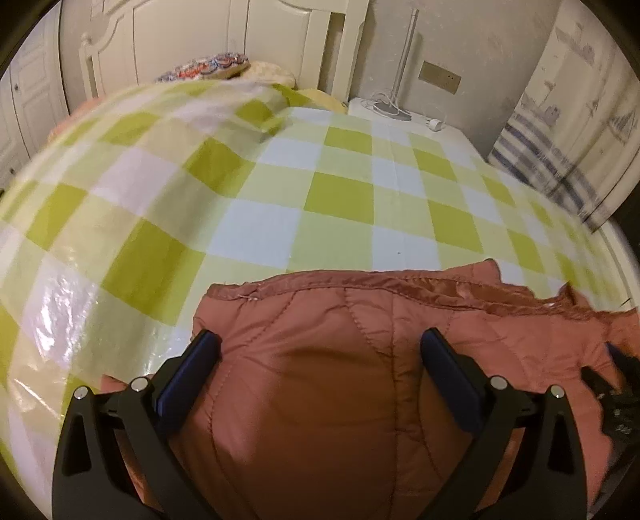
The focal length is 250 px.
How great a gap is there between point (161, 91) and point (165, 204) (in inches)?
7.87

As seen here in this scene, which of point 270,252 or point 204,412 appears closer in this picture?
point 204,412

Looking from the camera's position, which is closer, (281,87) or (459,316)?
(459,316)

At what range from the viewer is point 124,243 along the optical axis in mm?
114

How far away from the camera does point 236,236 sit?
166mm

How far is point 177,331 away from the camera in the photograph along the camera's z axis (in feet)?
0.387

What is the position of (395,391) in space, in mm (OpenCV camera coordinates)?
(34, 57, 96)

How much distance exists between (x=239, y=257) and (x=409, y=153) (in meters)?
0.249

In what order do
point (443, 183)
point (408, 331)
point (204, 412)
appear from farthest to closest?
1. point (443, 183)
2. point (408, 331)
3. point (204, 412)

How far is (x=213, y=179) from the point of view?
0.179m

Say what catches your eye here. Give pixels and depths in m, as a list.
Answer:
- rumpled checked cover (161,139): 0.158 m

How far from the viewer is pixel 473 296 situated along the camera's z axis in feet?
0.419

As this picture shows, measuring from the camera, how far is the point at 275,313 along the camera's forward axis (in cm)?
11.4

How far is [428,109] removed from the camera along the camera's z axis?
816 mm

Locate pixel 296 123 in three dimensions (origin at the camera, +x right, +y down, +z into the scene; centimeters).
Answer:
(-3.0, -18.0, 28.1)

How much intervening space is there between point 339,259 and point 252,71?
82.8 cm

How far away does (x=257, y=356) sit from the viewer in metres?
0.102
